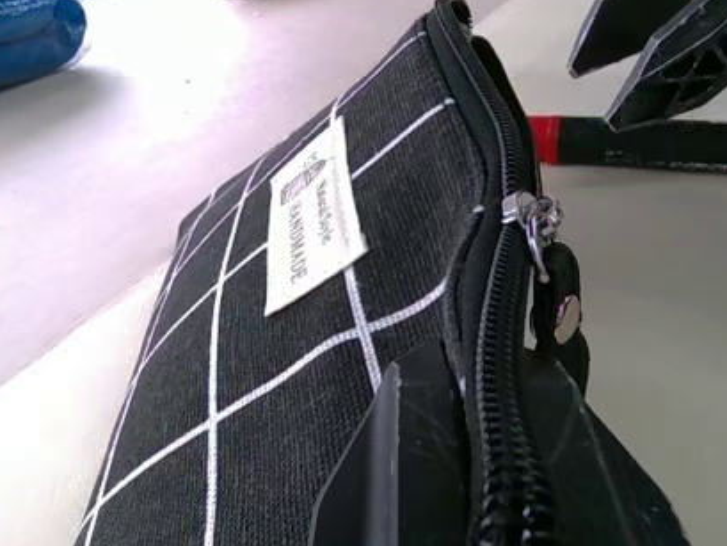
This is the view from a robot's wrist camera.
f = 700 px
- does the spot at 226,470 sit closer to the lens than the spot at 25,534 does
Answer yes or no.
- yes
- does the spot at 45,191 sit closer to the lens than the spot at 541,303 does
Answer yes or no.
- no
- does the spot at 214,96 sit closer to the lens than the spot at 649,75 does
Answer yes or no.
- no
